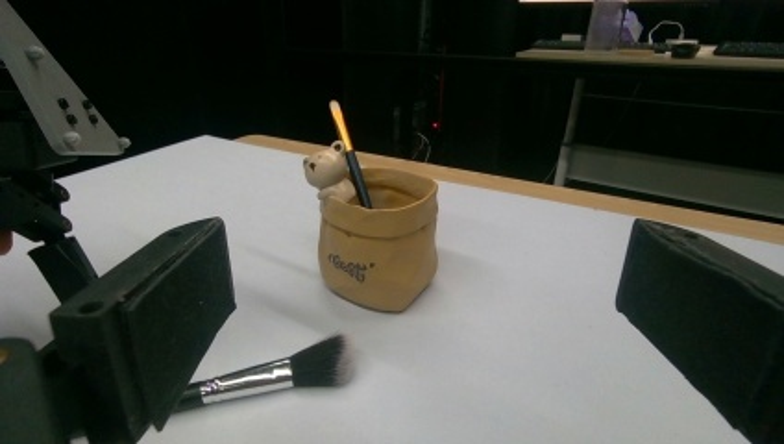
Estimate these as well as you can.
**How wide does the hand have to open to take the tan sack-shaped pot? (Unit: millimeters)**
approx. 75 mm

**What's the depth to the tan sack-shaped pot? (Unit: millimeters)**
approx. 243 mm

